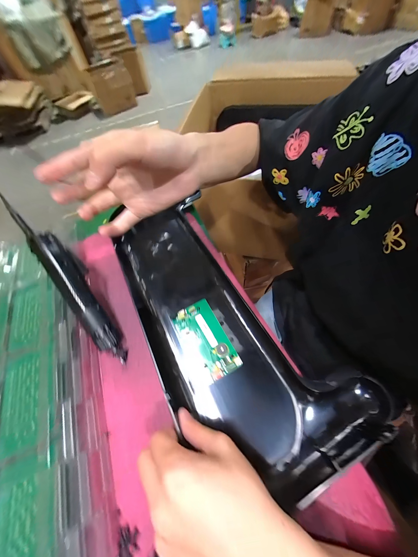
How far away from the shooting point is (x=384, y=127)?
0.18m

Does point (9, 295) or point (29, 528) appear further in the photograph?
point (9, 295)

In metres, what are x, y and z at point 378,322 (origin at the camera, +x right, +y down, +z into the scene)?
(0.238, 0.062, 0.261)

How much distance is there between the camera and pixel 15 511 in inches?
6.80

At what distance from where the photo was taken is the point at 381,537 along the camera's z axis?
0.17 metres

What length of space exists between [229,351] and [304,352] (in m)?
0.20

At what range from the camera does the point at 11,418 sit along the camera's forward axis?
21.0 cm

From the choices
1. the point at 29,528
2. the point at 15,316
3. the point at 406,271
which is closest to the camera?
the point at 29,528

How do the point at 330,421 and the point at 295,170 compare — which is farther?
the point at 295,170

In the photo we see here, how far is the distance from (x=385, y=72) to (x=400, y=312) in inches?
10.37

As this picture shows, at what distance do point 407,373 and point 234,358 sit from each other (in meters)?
0.21

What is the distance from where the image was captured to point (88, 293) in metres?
0.27

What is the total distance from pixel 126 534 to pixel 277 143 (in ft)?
1.64

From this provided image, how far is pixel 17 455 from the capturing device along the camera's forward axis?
0.636ft

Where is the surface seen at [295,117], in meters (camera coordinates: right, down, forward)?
(0.126, -0.235, 0.270)

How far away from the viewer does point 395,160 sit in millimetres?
189

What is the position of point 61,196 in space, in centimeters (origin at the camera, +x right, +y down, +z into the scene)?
(-16.3, -9.1, 20.4)

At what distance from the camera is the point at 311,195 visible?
10.11 inches

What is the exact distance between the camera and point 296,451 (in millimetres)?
192

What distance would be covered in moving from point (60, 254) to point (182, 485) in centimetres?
30.2

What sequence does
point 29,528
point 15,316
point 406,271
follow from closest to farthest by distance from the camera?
point 29,528, point 406,271, point 15,316

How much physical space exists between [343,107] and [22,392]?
0.50m
